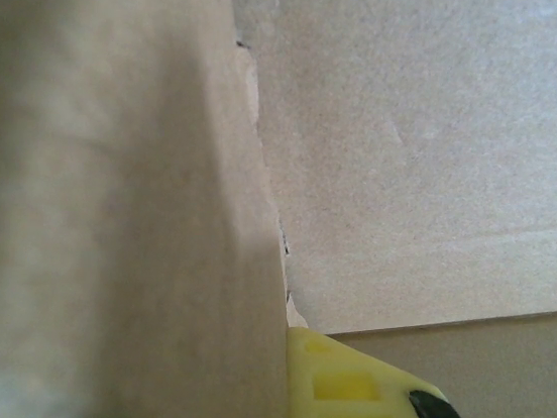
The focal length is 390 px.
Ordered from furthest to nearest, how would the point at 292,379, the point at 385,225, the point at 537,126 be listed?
the point at 385,225 > the point at 537,126 > the point at 292,379

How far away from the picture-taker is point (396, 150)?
0.125 metres

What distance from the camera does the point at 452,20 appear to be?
0.332 feet

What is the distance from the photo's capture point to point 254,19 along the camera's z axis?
10.0cm

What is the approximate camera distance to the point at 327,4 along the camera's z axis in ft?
0.324

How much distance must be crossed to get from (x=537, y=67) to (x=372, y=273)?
0.086 metres

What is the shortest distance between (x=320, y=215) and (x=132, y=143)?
9.5 centimetres

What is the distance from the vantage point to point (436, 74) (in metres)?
0.110

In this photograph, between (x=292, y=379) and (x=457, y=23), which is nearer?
(x=292, y=379)

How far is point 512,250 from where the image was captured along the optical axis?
14.9 cm

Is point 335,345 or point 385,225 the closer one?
point 335,345

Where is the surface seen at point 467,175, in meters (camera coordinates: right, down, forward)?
(0.063, -0.011, 0.131)

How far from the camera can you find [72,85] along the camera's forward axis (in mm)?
45

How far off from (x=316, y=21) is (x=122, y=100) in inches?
2.73

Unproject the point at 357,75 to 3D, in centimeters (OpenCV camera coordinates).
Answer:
(2.2, -3.8, 11.1)

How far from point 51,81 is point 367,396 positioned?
66 mm

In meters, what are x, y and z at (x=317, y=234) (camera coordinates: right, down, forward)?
(0.014, 0.009, 0.143)

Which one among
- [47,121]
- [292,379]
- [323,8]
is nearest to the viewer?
[47,121]

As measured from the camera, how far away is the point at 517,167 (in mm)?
129

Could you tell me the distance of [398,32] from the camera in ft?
0.341

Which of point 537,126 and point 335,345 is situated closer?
point 335,345

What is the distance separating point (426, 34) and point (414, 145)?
3.3 centimetres
